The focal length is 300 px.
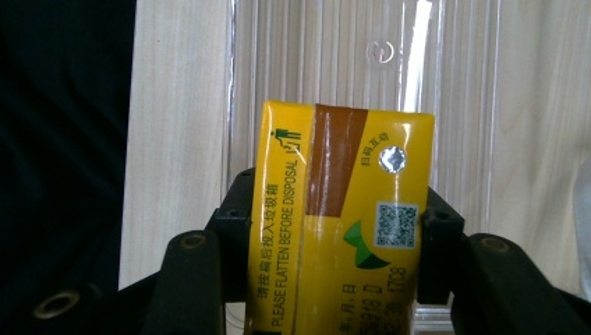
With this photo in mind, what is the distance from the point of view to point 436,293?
7.6cm

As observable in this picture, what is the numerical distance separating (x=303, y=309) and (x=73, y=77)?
0.26 meters

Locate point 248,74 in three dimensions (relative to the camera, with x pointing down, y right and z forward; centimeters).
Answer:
(-5.5, -2.8, 18.0)

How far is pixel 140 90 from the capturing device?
177 mm

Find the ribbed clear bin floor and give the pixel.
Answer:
[335, 56]

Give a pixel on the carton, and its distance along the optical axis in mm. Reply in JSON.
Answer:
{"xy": [342, 215], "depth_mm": 71}

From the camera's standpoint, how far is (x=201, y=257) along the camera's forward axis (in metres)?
0.06

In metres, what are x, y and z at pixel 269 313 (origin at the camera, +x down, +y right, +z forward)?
(0.036, -0.006, 0.074)

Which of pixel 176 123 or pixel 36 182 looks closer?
pixel 176 123

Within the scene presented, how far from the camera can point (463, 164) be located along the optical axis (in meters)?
0.19

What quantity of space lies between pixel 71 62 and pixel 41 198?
11.4cm

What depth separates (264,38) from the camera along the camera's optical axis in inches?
7.09

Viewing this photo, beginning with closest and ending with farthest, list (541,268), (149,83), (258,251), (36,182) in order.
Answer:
(258,251), (149,83), (541,268), (36,182)

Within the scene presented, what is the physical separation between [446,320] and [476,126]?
0.13m

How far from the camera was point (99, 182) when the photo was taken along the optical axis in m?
0.25

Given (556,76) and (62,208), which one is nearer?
(556,76)

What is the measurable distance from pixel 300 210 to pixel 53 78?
26.4 cm

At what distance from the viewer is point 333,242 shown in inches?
2.83

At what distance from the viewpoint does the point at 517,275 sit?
0.192ft
